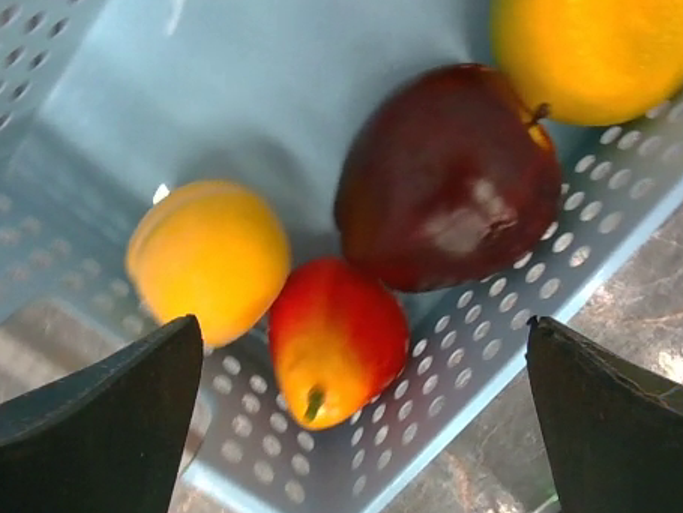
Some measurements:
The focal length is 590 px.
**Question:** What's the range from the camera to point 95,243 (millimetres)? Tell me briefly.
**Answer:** In this image, the depth of point 95,243 is roughly 263 mm.

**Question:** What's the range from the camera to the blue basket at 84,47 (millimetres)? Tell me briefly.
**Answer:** In this image, the depth of the blue basket at 84,47 is roughly 249 mm.

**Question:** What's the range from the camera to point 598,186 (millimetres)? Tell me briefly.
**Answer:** In this image, the depth of point 598,186 is roughly 211 mm.

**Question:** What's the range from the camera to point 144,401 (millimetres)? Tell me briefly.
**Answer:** In this image, the depth of point 144,401 is roughly 113 mm.

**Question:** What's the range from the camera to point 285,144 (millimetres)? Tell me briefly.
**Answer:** In this image, the depth of point 285,144 is roughly 256 mm.

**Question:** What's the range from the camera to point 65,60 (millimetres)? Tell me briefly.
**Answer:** In this image, the depth of point 65,60 is roughly 247 mm.

